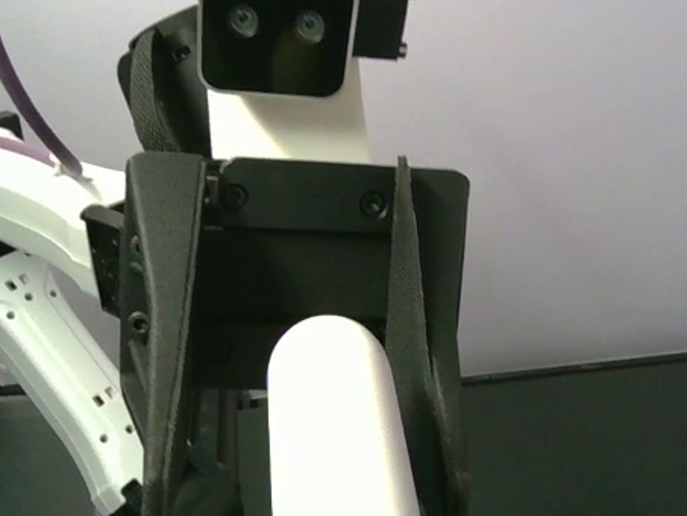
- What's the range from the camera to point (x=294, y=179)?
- About 0.180 metres
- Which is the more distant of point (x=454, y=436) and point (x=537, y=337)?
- Point (x=537, y=337)
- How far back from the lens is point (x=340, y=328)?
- About 0.131 metres
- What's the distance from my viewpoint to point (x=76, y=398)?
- About 0.450 metres
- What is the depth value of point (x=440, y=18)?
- About 0.638 metres
